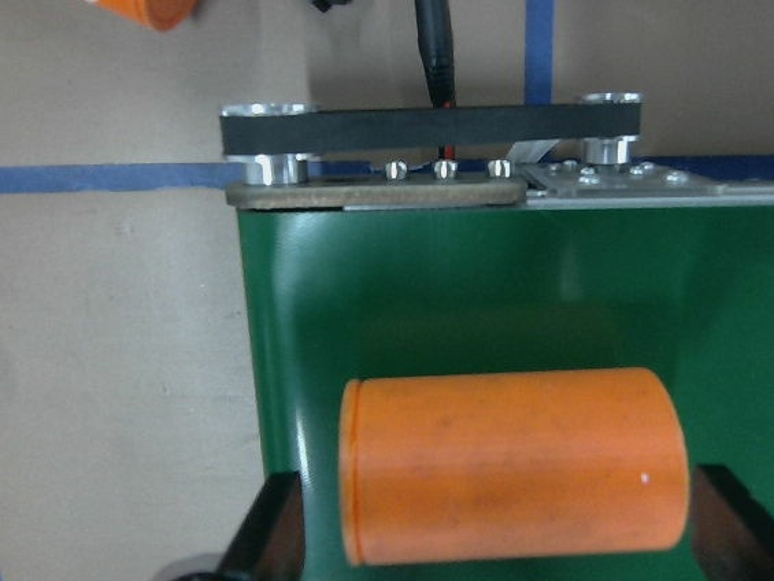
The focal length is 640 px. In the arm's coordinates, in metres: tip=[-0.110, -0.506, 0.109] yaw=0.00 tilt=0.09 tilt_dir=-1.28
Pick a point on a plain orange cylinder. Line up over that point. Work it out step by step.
Plain orange cylinder: pixel (545, 463)
Where the gripper would land: (491, 482)
Offset right in the image ≈ 0.013 m
Offset up in the image ≈ 0.007 m
Image right, in the arm's axes = (cos(yaw), sin(yaw)) = (cos(0.00), sin(0.00)) = (1.000, 0.000)
Image up, in the arm's axes = (-sin(yaw), cos(yaw)) = (0.000, 1.000)
Move = offset right × image right + offset up × image up = 0.013 × (1.000, 0.000) + 0.007 × (0.000, 1.000) = (0.013, 0.007) m
Target = tip + move = (-0.110, -0.506) + (0.013, 0.007) = (-0.097, -0.499) m
Length of the move = √(0.013² + 0.007²) = 0.015 m
Already lined up (within 0.02 m)? 0.015 < 0.02, so yes
